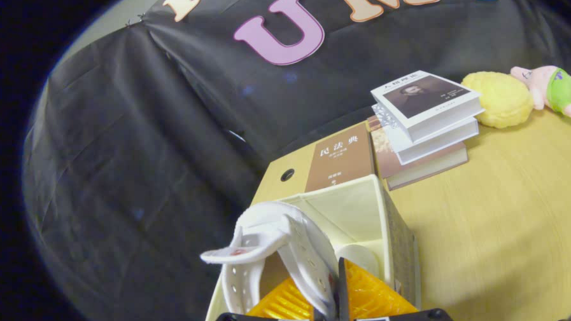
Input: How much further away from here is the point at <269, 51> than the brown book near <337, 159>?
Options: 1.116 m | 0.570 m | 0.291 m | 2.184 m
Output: 0.291 m
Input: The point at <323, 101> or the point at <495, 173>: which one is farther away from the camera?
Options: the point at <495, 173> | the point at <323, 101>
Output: the point at <323, 101>
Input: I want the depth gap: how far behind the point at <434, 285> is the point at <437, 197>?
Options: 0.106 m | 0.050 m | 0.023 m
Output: 0.106 m
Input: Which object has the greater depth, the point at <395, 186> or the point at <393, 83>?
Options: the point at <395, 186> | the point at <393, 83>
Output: the point at <393, 83>
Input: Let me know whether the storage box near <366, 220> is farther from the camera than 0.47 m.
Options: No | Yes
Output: No
